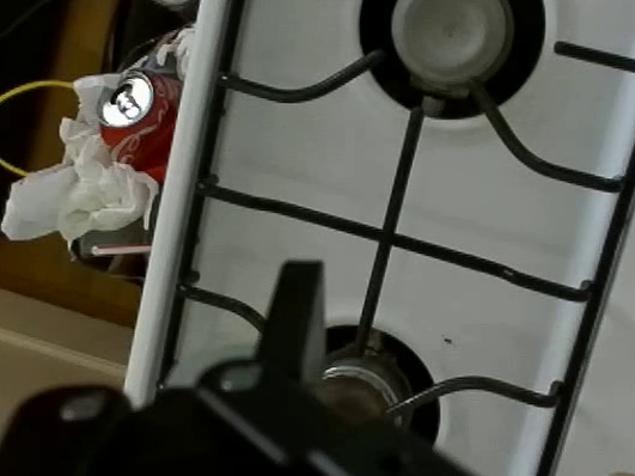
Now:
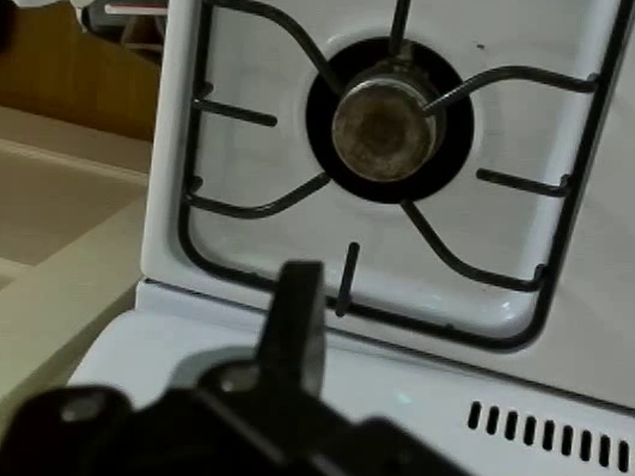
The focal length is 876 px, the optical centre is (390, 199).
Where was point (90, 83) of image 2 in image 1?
[85, 270]
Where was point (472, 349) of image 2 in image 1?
out of view
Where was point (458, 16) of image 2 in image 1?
[427, 310]
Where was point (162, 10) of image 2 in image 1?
[149, 248]
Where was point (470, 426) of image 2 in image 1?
out of view
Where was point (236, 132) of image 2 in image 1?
hidden
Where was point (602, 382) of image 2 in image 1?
out of view
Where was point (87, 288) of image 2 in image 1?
out of view
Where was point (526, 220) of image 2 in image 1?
out of view
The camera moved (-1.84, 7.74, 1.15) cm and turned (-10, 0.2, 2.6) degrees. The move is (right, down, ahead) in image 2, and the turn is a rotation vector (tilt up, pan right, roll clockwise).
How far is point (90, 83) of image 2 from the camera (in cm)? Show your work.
In image 1: (85, 270)
Lens distortion: small
Corrected for the turn = (85, 270) rotated by (10, -0.2, -2.6) degrees = (82, 131)
Disparity in y = 131 - 83 = 48 px
Pixels from centre = 131 - 199 = -68 px
Depth = (focal length · move down - pixels from centre · move ahead) / disparity = (876 · 7.74 - (-68) · 1.15) / 48 = (6780.24 - (-78.2)) / 48 = 6858.44 / 48 = 142.9 cm
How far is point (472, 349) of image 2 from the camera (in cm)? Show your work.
In image 1: out of view, so can't triangulate
Depth ≈ 52.5 cm
